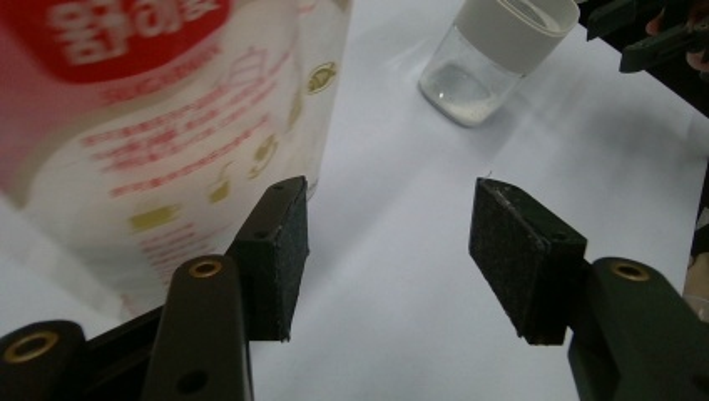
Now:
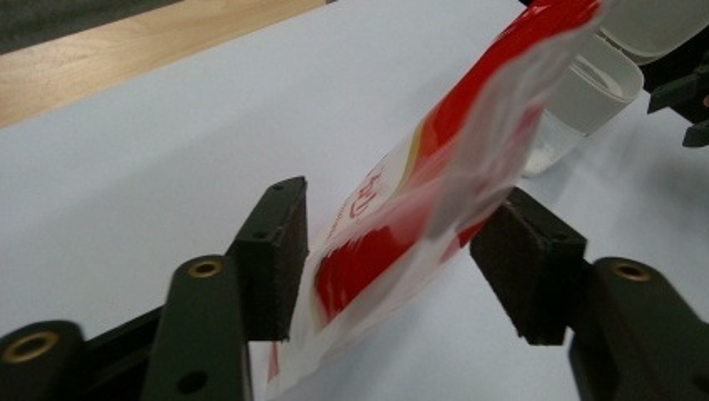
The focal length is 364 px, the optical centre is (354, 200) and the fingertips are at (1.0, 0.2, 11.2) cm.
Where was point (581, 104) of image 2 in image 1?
[512, 40]
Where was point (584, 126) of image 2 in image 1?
[519, 66]
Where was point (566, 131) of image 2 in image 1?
[501, 73]
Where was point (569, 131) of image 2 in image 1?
[504, 73]
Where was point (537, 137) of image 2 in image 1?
[473, 82]
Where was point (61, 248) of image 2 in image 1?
out of view
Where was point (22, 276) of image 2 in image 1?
out of view
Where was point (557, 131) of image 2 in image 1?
[493, 73]
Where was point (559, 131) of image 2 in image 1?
[494, 73]
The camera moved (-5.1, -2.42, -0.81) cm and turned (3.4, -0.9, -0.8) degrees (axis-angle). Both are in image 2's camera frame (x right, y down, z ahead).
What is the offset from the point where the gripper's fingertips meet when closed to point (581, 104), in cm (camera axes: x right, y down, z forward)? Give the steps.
In image 1: (512, 40)
Lens distortion: small
Corrected for the turn = (512, 40) rotated by (-3.4, 0.9, 0.8) degrees = (517, 66)
Parallax in x = 517 − 581 = -64 px
Pixels from centre = 517 − 354 = 163 px
Depth = (focal length × move right − pixels from centre × move ahead) / parallax = (364 × (-5.1) − 163 × (-0.81)) / (-64) = (-1856.4 − (-132.03)) / (-64) = -1724.37 / (-64) = 26.9 cm
Right of the camera ≈ 16.9 cm
Down from the camera ≈ -7.2 cm
From the fingertips = (right, down, depth) − fingertips = (16.9, -7.2, 26.9) − (1.0, 0.2, 11.2) = (15.9, -7.4, 15.7) cm
Would closing now pinch that exact spot? no
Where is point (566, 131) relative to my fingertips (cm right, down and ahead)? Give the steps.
In image 1: (501, 73)
Lens distortion: small
Corrected for the turn = (501, 73) rotated by (-3.4, 0.9, 0.8) degrees = (506, 98)
Parallax in x = 506 − 566 = -60 px
Pixels from centre = 506 − 354 = 152 px
Depth = (focal length × move right − pixels from centre × move ahead) / parallax = (364 × (-5.1) − 152 × (-0.81)) / (-60) = (-1856.4 − (-123.12)) / (-60) = -1733.28 / (-60) = 28.9 cm
Right of the camera = (x − centre x) × depth / focal length = (566 − 354) × 28.9 / 364 = 16.8 cm
Down from the camera = (y − centre y) × depth / focal length = (131 − 200) × 28.9 / 364 = -5.5 cm
From the fingertips = (right, down, depth) − fingertips = (16.8, -5.5, 28.9) − (1.0, 0.2, 11.2) = (15.8, -5.7, 17.7) cm
Would closing now pinch that exact spot? no
